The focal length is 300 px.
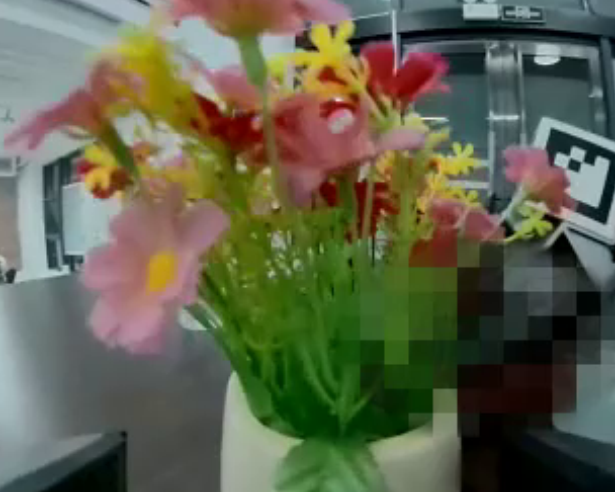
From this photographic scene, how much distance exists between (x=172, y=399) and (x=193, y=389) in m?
0.021

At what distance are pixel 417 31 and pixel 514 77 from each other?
0.885 meters

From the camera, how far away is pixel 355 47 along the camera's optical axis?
2565 millimetres

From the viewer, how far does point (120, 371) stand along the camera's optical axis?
0.890ft

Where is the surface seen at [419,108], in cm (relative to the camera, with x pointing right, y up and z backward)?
(91.3, 116.8, -239.3)

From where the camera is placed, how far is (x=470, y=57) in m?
2.171

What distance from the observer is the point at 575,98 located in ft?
6.015

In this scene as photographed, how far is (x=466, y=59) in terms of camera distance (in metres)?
2.190

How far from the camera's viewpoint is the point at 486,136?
84.70 inches

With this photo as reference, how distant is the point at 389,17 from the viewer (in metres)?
2.376

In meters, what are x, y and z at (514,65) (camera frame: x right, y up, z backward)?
(1.597, 1.487, -1.997)

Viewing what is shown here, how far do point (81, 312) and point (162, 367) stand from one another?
31.5 cm

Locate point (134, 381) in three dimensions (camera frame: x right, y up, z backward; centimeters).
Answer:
(-16.7, -12.4, -25.3)

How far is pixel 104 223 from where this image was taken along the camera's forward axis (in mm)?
3011

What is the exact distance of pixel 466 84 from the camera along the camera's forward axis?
2206 millimetres

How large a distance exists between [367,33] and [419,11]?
0.494m
